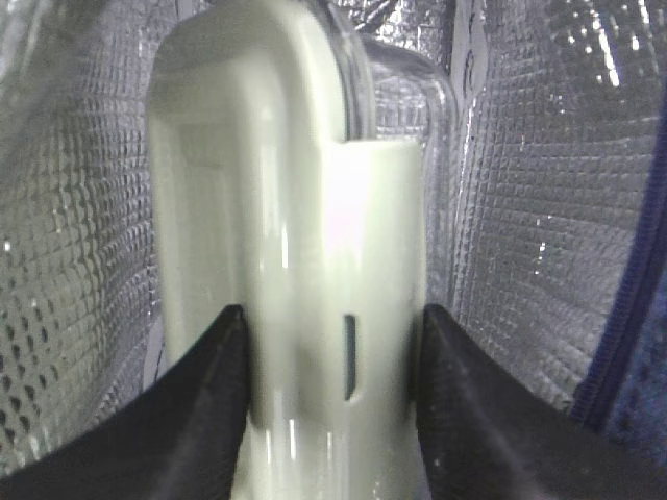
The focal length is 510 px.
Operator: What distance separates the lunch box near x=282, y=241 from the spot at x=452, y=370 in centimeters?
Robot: 3.9 cm
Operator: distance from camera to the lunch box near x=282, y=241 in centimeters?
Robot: 9.8 cm
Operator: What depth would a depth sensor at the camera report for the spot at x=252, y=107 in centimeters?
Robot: 9.5 cm
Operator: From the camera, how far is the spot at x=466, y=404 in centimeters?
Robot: 7.9 cm
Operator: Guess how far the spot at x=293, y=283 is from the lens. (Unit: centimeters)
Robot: 9.8 cm
